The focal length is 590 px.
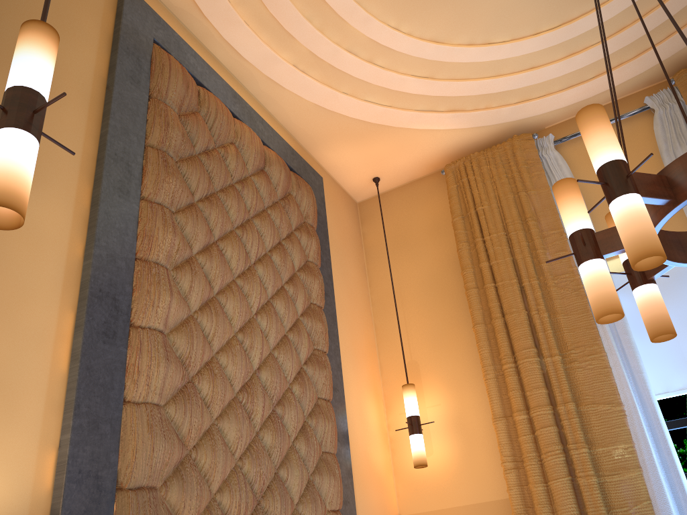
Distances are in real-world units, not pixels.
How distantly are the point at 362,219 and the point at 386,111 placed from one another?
1.11 meters

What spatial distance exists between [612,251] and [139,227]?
1.79 meters

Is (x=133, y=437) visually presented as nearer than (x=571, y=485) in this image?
Yes

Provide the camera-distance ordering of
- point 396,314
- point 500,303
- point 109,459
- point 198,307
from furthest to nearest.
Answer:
point 396,314 → point 500,303 → point 198,307 → point 109,459

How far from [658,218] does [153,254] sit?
1.83 metres

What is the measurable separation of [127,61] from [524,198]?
269 centimetres

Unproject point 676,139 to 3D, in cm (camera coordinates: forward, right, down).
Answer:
(385, 216, -84)

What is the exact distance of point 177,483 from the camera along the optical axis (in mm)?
2141

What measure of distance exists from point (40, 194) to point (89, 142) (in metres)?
0.39

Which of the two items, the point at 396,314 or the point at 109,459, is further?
the point at 396,314

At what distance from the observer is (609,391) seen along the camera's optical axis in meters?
3.41

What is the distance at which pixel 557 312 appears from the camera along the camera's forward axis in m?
3.72

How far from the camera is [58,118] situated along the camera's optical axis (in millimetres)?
2305

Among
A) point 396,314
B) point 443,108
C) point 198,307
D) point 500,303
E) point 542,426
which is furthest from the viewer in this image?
point 396,314

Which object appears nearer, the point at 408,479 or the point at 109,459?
the point at 109,459

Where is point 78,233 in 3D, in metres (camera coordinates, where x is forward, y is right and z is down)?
(2.21, -0.99, -0.14)

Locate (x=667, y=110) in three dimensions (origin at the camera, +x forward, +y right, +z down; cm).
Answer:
(397, 216, -106)

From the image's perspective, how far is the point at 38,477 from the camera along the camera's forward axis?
1776 millimetres

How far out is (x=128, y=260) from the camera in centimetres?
233

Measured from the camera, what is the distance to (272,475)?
266 centimetres

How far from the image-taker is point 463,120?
4282mm

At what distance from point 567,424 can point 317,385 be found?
1452 mm

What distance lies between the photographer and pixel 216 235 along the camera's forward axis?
2.89m
